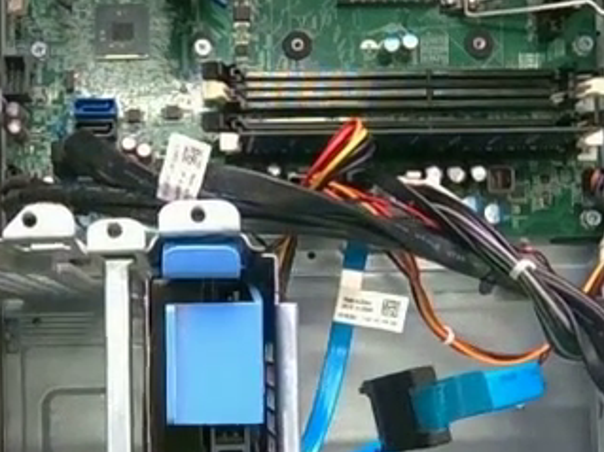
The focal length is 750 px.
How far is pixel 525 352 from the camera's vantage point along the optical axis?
31.2cm

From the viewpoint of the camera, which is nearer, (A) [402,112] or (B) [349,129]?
(B) [349,129]

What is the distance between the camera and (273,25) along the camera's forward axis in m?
0.320

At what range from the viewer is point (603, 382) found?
0.782 feet

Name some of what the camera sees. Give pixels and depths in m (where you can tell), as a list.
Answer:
- blue cable [461,398]
- disk [216,360]: 0.158 m

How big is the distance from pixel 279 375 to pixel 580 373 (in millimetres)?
203

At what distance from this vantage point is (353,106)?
0.309m

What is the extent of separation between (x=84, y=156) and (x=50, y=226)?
9.8cm

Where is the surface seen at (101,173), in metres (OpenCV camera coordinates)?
(-0.066, -0.018, 0.245)

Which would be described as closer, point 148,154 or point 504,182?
point 148,154

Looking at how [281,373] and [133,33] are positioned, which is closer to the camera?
[281,373]

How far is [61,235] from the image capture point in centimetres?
15.6

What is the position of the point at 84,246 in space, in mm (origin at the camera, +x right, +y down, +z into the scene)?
(-47, 4, 159)

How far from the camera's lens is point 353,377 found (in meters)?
0.320

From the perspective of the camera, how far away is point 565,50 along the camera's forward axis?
0.335 metres

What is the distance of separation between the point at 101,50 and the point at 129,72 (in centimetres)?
1.5

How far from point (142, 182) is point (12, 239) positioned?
3.29 inches

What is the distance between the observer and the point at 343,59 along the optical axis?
32.2cm
